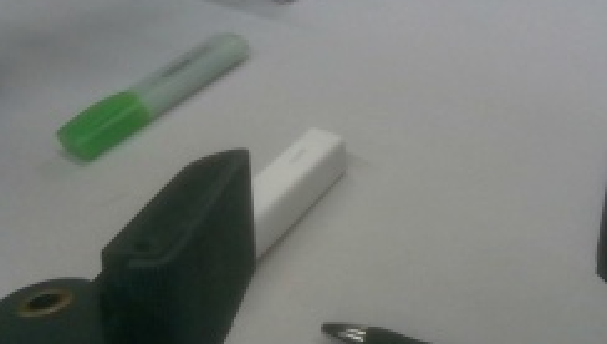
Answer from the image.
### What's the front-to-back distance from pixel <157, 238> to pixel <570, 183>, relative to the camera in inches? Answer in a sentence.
The offset in depth of pixel <570, 183> relative to pixel <157, 238> is 5.8 inches.

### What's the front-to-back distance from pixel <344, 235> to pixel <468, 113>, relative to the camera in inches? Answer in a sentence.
The offset in depth of pixel <468, 113> relative to pixel <344, 235> is 1.9 inches.

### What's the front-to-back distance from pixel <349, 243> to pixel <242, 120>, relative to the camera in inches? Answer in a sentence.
The offset in depth of pixel <242, 120> relative to pixel <349, 243> is 3.0 inches.

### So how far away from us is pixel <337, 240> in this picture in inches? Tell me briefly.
The camera's distance to pixel <337, 240> comes out to 8.7 inches.

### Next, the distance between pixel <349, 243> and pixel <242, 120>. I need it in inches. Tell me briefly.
The Euclidean distance from pixel <349, 243> to pixel <242, 120> measures 4.2 inches.

